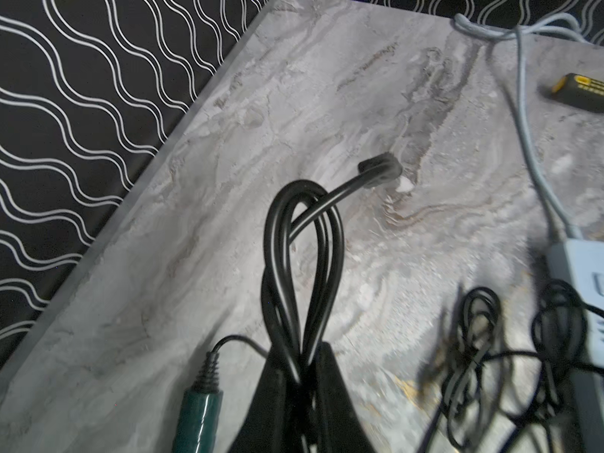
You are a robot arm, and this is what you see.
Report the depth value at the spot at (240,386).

0.248 meters.

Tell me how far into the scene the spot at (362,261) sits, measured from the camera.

0.273 meters.

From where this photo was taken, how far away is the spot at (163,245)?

0.302 meters.

